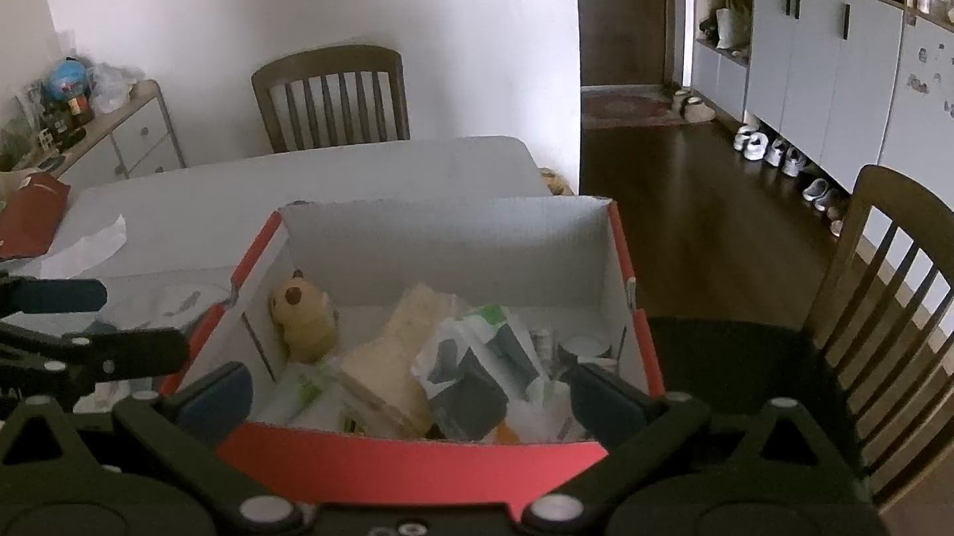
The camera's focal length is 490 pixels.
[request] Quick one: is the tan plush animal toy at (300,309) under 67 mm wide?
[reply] Yes.
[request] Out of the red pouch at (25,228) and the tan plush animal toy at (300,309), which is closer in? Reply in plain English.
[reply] The nearer one is the tan plush animal toy.
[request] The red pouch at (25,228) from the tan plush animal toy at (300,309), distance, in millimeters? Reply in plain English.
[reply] The distance is about 673 mm.
